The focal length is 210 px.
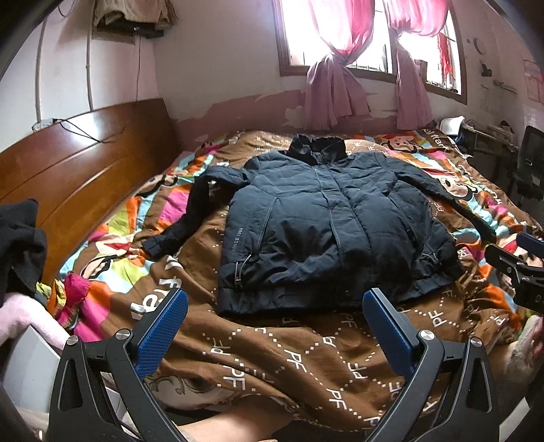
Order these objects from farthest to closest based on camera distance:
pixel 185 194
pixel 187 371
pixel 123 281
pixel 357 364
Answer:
pixel 185 194, pixel 123 281, pixel 357 364, pixel 187 371

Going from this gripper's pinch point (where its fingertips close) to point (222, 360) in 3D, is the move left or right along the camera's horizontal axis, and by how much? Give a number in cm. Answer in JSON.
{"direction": "left", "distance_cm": 6.3}

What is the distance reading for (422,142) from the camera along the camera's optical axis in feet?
3.564

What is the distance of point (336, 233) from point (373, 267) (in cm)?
9.5

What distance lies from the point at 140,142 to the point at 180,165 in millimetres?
307

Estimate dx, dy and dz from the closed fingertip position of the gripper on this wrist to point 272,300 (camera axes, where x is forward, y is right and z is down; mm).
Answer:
(164, -2, 71)

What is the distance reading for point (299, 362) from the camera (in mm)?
218

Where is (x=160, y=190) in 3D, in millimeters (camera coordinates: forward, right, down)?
(704, -433, -144)

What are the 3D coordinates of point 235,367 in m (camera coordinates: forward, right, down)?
(0.211, -0.047, 0.168)

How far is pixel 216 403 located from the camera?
0.608 ft

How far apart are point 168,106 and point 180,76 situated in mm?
244

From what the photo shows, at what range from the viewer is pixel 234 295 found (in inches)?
11.89

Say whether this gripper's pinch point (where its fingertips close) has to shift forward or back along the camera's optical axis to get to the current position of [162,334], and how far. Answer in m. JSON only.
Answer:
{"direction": "back", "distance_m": 0.050}

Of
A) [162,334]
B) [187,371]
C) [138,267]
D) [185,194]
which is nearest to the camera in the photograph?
[162,334]

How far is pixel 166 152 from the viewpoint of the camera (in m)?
1.177

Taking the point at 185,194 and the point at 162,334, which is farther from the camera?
the point at 185,194

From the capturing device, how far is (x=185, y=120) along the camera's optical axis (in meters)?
1.298

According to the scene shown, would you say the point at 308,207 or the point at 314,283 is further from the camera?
the point at 308,207

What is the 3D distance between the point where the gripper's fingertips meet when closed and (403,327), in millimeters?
83

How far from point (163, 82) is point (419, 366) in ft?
5.809

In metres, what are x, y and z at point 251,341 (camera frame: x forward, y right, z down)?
(0.230, -0.028, 0.140)

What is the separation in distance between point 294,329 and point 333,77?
1.454 m

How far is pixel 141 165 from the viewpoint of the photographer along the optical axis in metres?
0.924

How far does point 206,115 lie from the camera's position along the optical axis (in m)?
1.295

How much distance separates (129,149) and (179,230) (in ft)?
2.319

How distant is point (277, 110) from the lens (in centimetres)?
128.5

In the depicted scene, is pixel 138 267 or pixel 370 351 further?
pixel 138 267
